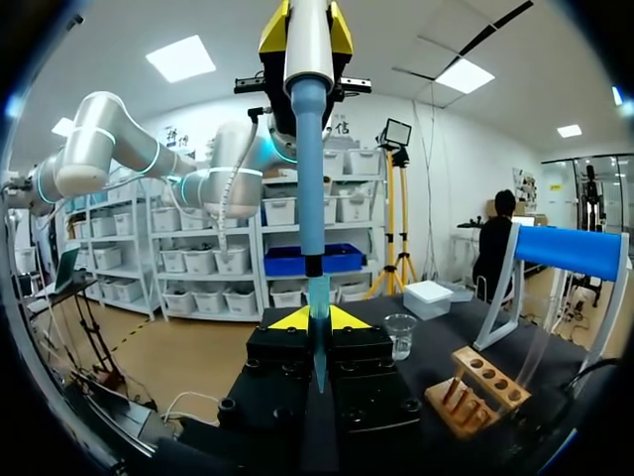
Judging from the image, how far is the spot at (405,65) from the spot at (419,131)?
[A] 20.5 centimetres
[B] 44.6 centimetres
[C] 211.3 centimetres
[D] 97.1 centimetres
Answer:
[D]
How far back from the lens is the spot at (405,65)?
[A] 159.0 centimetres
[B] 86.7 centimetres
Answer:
[A]
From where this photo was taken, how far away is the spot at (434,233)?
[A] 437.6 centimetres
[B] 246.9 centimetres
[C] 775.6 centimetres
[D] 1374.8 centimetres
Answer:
[B]
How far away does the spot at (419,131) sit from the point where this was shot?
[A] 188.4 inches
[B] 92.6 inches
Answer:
[B]
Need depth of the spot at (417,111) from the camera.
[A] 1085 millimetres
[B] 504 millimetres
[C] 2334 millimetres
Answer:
[C]
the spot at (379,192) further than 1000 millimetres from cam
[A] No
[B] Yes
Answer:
[B]
